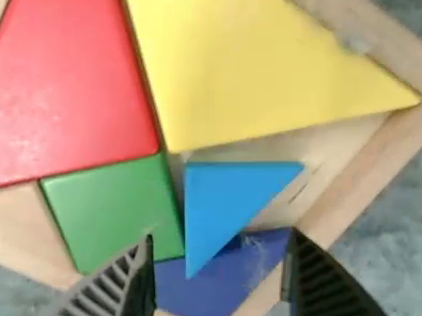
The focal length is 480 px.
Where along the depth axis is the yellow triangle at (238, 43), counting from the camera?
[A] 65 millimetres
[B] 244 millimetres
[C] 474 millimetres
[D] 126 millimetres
[D]
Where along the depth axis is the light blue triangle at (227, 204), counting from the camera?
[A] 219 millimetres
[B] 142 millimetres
[B]
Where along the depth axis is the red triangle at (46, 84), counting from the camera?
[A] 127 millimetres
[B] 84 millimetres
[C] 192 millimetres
[A]
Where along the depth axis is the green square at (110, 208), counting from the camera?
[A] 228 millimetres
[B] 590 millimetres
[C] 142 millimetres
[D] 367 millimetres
[C]
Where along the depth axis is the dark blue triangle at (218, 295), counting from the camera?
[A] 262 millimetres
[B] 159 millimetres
[B]
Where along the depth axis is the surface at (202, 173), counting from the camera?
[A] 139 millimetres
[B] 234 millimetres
[A]
